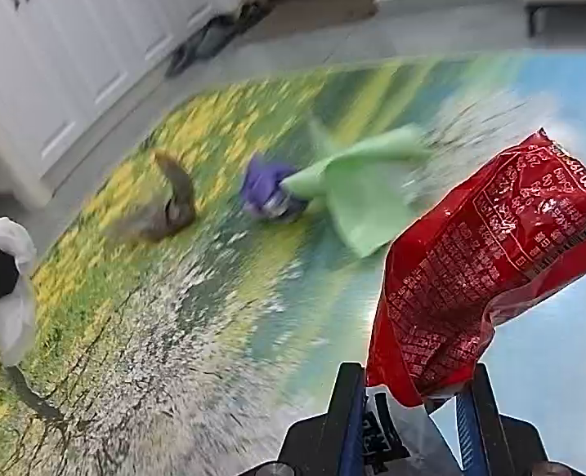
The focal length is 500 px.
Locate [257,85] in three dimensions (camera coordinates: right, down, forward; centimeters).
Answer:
(-4.3, -16.3, 52.8)

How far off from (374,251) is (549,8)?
1578mm

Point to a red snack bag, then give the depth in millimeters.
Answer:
[484,282], 91 millimeters

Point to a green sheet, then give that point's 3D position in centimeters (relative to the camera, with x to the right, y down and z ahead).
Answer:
(365, 193), at (4.0, -2.5, 28.0)

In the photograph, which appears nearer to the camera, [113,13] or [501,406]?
[501,406]

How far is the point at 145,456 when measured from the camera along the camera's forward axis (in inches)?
9.60

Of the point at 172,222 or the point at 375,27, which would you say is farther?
the point at 375,27

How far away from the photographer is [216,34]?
2.448 metres

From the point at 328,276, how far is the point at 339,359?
5.7cm

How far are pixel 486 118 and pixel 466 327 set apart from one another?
0.265 m

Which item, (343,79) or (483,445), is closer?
(483,445)

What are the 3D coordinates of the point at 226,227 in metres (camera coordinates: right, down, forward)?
(-0.047, -0.007, 0.355)

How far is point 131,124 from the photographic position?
219.3 cm

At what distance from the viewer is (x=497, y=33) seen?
1.410m

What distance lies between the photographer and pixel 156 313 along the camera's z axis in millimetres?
322

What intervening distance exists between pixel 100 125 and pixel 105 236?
195.7 cm

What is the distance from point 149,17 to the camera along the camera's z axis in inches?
91.25

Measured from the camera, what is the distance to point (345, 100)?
0.415 m

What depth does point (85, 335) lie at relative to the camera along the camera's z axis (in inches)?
13.60
